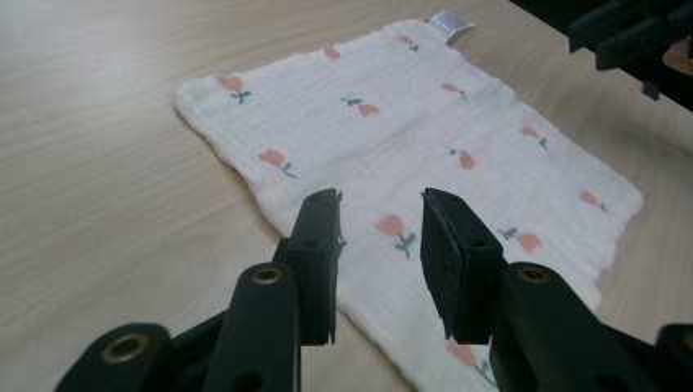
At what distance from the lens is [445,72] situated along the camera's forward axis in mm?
342

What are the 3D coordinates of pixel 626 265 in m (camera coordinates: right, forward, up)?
(0.199, 0.250, -0.049)

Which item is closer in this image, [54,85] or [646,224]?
[54,85]

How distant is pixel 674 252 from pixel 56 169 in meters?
0.415

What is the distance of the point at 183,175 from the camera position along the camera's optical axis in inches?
7.61

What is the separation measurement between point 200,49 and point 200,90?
47mm

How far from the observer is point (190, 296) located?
0.157 meters

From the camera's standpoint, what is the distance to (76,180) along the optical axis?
0.175 meters

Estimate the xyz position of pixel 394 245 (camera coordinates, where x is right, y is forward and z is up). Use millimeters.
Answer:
(28, 205, -29)

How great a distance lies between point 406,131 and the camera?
0.888 ft

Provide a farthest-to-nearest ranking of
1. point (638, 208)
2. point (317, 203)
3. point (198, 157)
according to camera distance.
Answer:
1. point (638, 208)
2. point (198, 157)
3. point (317, 203)

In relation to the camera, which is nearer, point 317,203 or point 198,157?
point 317,203

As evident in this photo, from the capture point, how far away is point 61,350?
5.24 inches

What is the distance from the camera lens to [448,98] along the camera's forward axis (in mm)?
315

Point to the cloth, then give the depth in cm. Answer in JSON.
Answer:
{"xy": [425, 138], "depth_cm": 27.2}

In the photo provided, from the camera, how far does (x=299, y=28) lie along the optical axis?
31.7cm

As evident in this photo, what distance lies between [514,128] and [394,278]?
0.205 m

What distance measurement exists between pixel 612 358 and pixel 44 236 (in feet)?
0.661
